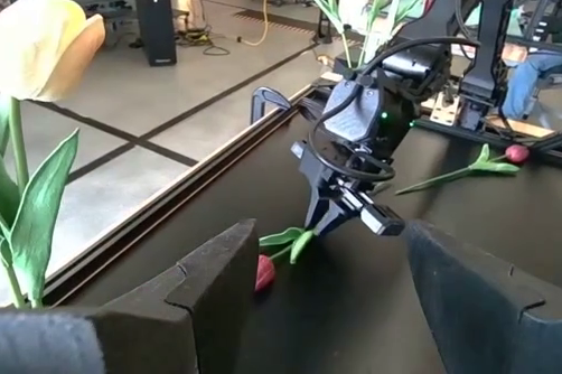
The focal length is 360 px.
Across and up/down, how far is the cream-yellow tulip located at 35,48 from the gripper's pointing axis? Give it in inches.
Left 4.8in; up 2.1in
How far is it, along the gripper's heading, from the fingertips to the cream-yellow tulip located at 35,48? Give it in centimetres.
5.9cm
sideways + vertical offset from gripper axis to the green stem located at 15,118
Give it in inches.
Left 5.6in; up 1.0in
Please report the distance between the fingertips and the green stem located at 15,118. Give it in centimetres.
15.7cm
